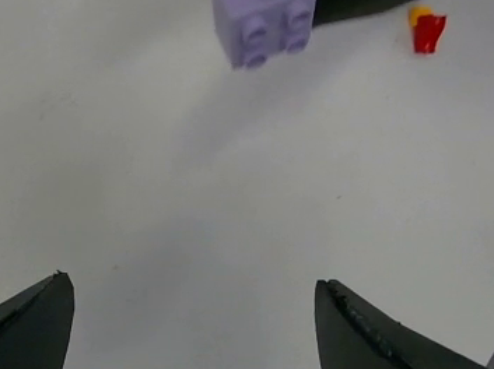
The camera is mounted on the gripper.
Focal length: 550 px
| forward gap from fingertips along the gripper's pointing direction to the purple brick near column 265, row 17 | 0.087m |
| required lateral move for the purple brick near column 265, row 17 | Right |
